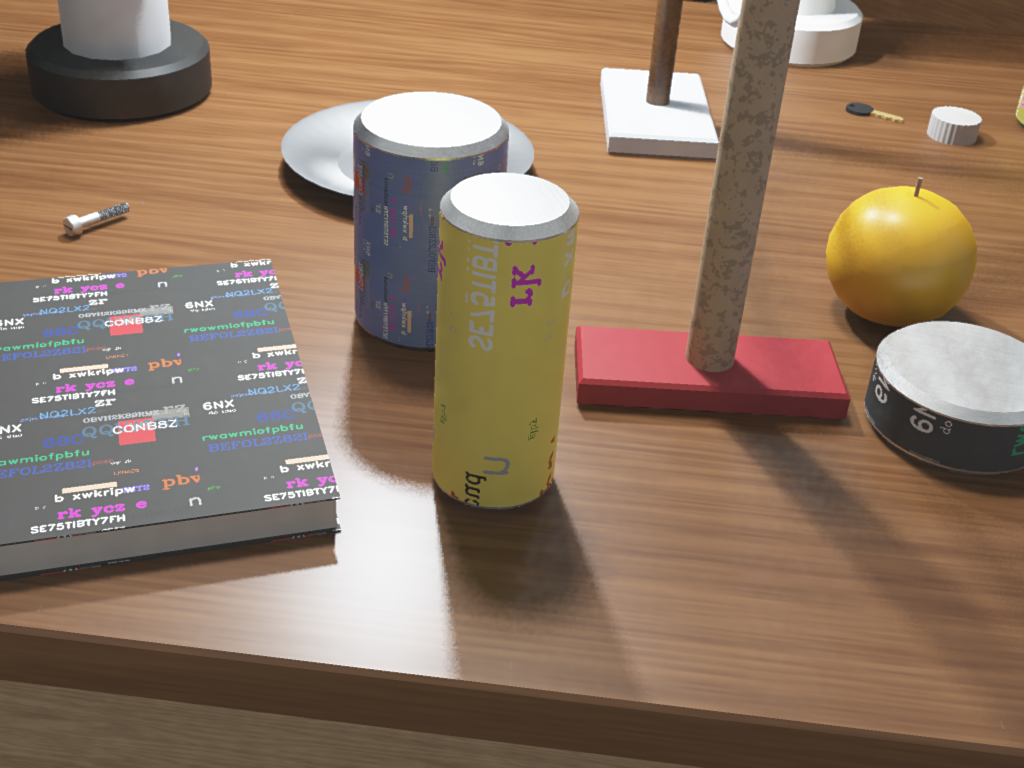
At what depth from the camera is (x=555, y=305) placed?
1.618 feet

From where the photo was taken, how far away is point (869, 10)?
151.24 inches

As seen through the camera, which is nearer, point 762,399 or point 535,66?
point 762,399

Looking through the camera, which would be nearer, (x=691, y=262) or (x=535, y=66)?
(x=691, y=262)

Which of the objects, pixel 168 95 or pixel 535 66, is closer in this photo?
pixel 168 95

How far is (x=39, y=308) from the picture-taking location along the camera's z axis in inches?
24.50

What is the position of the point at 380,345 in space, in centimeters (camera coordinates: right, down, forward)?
(-6.6, -1.9, 64.6)

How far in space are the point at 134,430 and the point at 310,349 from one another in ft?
0.38

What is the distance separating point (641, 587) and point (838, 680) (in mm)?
83

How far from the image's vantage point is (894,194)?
2.186 ft

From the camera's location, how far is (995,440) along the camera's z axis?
56.9 centimetres

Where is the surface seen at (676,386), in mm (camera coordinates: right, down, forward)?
(77, 1, 606)

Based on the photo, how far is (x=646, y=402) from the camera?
61.0 cm

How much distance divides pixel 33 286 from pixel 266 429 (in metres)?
0.17

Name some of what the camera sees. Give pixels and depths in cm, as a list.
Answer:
- bolt (78, 224): 71.6 cm
- can (501, 337): 49.1 cm

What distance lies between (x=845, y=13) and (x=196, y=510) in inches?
29.17

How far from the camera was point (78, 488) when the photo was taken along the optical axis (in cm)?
51.2

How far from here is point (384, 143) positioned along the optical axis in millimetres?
587
